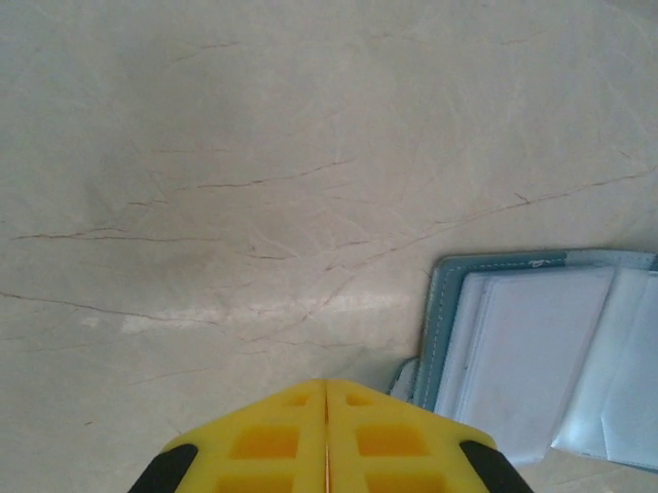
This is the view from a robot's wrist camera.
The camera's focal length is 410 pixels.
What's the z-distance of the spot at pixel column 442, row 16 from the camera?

11.1 centimeters, roughly.

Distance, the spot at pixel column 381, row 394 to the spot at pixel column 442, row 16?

~10.1 centimeters

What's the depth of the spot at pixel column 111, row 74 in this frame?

Approximately 9.2 centimeters.

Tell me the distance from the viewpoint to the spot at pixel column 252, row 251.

The spot at pixel column 252, row 251 sits about 11.8 centimeters away.

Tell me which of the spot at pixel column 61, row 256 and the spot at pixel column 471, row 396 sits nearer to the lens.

It looks like the spot at pixel column 61, row 256 is nearer.

